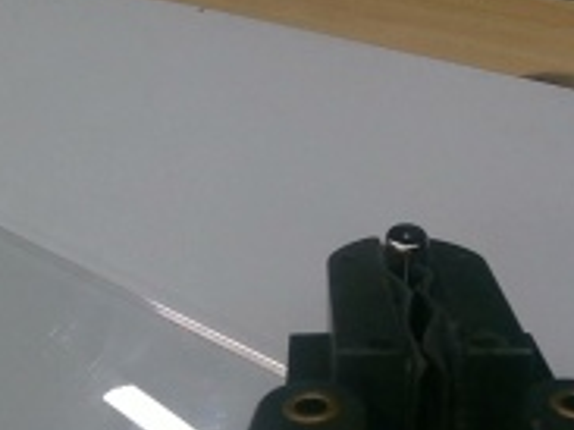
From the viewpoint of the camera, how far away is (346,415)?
6.9 centimetres

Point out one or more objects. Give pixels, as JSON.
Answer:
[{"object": "thin upright metal pin", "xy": [403, 243]}]

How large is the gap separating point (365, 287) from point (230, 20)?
232 mm

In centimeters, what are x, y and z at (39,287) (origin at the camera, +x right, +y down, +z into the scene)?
(-6.9, 2.1, 19.6)

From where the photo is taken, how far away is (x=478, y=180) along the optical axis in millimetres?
201

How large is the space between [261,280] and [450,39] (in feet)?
0.561

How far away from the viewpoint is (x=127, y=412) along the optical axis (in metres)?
0.160

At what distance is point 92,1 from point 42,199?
0.145 m

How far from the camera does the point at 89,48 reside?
300 mm

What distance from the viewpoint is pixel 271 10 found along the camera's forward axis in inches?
13.65

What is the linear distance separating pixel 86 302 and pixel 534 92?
0.521ft

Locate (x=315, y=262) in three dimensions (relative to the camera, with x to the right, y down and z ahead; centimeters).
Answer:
(0.8, 1.3, 18.7)

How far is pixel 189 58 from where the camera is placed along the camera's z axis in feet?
0.923

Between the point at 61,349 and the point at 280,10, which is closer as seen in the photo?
the point at 61,349

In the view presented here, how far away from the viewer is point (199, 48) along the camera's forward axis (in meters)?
0.286

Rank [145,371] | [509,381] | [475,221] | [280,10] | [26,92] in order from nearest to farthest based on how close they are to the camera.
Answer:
[509,381], [145,371], [475,221], [26,92], [280,10]

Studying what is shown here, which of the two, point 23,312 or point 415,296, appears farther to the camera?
point 23,312

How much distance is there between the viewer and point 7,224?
0.718 feet
